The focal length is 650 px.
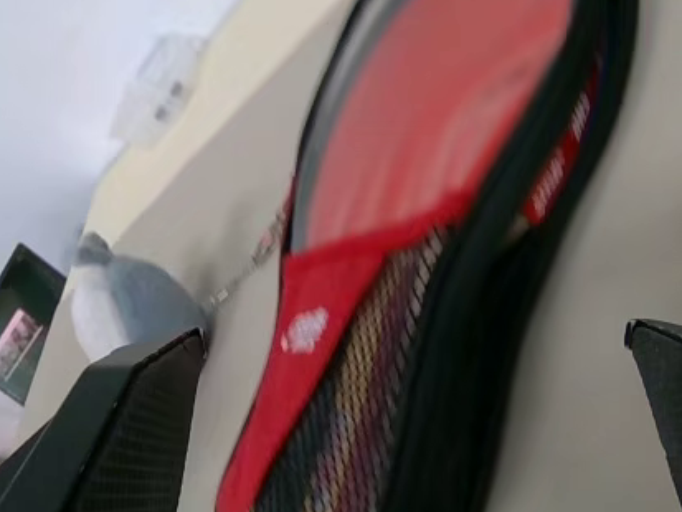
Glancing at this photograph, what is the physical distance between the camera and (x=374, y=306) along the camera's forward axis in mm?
217

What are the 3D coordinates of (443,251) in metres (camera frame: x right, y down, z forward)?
(0.030, -0.001, 0.194)

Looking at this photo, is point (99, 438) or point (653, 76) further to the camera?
point (653, 76)

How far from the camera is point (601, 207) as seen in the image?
20.2 centimetres

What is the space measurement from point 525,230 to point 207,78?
1.823 ft

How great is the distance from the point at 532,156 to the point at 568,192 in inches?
0.66

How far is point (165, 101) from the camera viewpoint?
2.567 ft

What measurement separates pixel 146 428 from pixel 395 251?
150 mm

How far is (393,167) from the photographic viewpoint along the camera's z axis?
267 mm

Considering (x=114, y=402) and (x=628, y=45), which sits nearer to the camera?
(x=114, y=402)

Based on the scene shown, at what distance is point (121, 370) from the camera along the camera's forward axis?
7.7 cm

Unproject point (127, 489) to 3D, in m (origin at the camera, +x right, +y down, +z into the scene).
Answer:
(-0.024, 0.026, 0.071)

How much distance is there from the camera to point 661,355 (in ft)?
0.31

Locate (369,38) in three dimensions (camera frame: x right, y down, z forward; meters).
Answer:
(0.014, -0.112, 0.339)

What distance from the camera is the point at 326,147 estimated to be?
1.083 feet

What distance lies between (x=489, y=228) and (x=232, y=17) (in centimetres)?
59.3

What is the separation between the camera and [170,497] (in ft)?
0.28

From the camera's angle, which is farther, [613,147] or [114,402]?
[613,147]

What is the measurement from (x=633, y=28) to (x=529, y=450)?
137 millimetres

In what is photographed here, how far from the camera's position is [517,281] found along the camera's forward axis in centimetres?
20.0

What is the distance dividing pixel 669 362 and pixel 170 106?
0.74 m
